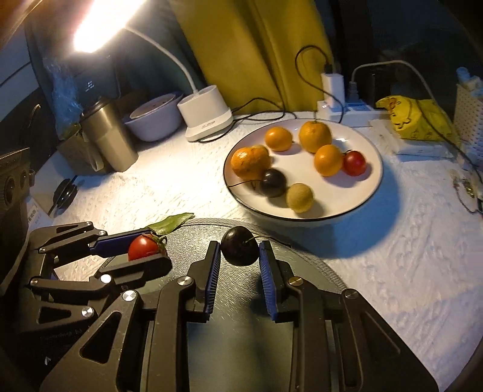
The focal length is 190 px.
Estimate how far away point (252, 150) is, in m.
0.189
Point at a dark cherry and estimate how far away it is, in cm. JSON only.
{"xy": [240, 250], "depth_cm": 11.4}
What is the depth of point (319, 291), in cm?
6.8
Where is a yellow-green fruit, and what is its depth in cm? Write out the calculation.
Pixel: (300, 197)
Edge pixels: (286, 204), (312, 191)
Span in the image = √((312 - 286)² + (204 - 191)²) = 29 px
Physical span ≈ 2.6 cm
Depth = focal length × physical span / span in the image = 190 × 2.6 / 29 = 17.0 cm
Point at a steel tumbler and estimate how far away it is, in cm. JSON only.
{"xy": [107, 138], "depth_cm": 28.8}
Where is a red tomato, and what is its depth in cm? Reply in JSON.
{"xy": [354, 162], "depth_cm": 16.6}
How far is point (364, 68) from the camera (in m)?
0.196
